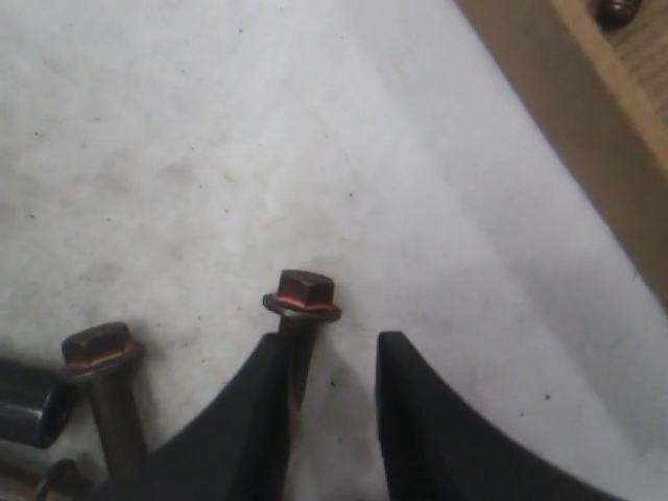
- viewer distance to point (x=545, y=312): 5.6 inches
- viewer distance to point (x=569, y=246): 5.6 inches
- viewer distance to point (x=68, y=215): 5.4 inches
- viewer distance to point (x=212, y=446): 2.8 inches
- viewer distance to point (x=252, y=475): 2.7 inches
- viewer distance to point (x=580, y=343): 5.6 inches
